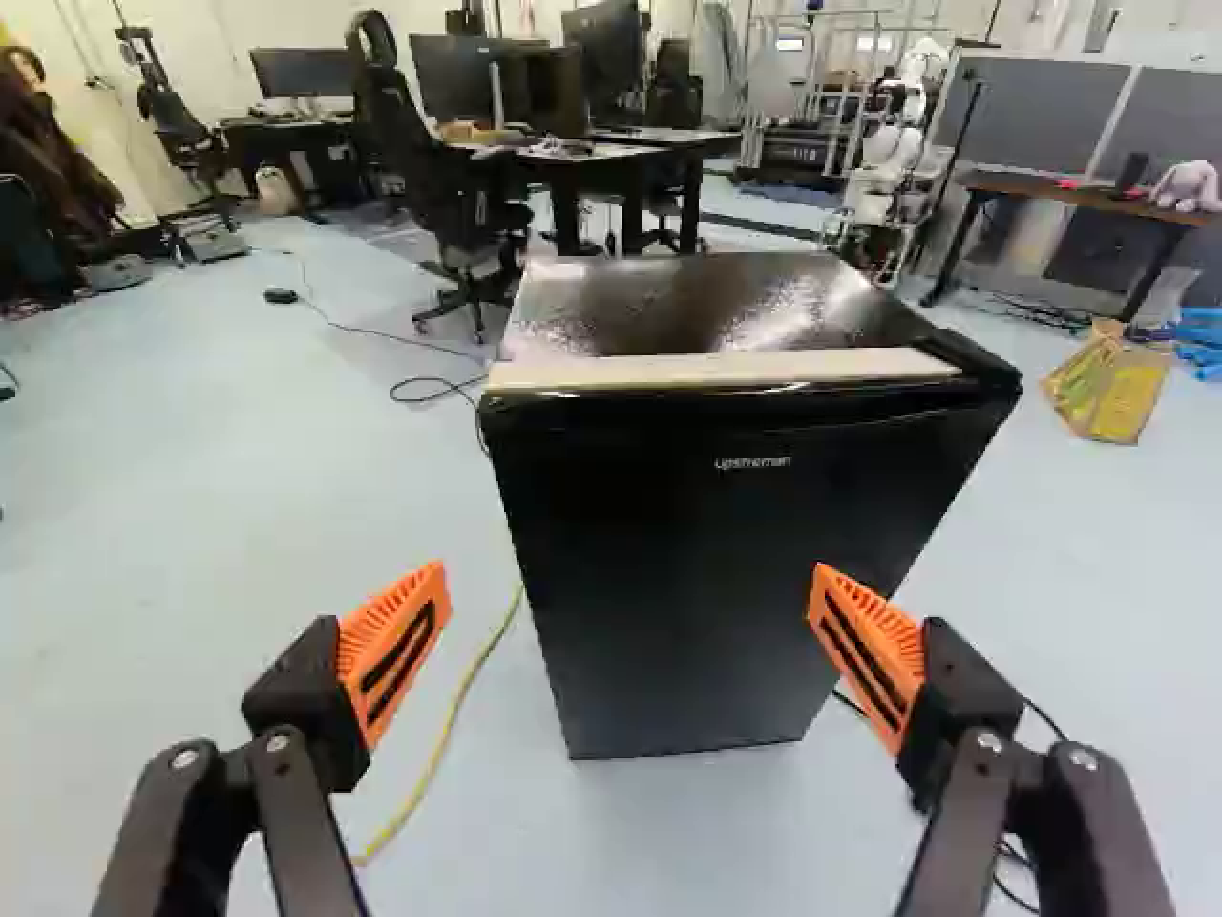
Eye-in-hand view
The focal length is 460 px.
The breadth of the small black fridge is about 45.6 cm.
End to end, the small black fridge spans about 86.7 cm.
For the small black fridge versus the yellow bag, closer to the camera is the small black fridge.
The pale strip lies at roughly 41.4 cm from the camera.
